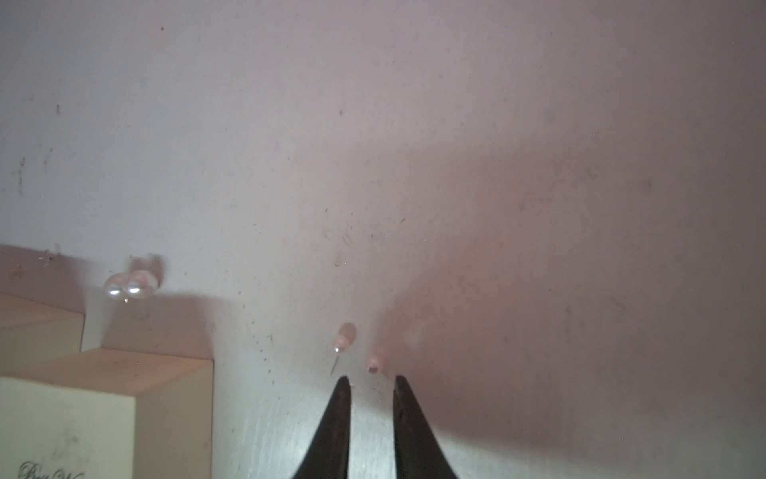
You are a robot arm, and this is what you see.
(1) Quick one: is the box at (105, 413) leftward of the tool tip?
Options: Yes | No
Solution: Yes
